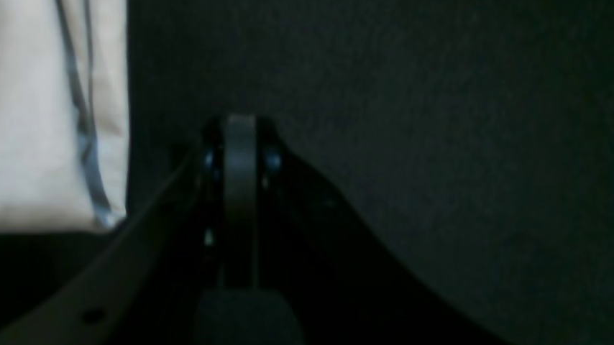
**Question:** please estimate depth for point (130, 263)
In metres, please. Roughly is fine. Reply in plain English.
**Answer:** The distance between the lens and point (130, 263) is 0.06 metres.

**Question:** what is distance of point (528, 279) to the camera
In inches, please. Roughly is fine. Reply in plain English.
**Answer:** Point (528, 279) lies at roughly 7 inches from the camera.

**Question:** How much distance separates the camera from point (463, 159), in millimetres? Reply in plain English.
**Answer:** Seen from the camera, point (463, 159) lies at a depth of 166 millimetres.

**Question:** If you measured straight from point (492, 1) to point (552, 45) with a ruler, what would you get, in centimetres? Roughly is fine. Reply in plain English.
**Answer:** distance from point (492, 1) to point (552, 45) is roughly 3 centimetres

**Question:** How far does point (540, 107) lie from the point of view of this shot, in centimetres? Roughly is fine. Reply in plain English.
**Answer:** The estimated depth of point (540, 107) from the camera is 16 centimetres.

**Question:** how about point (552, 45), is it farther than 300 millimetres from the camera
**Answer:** No

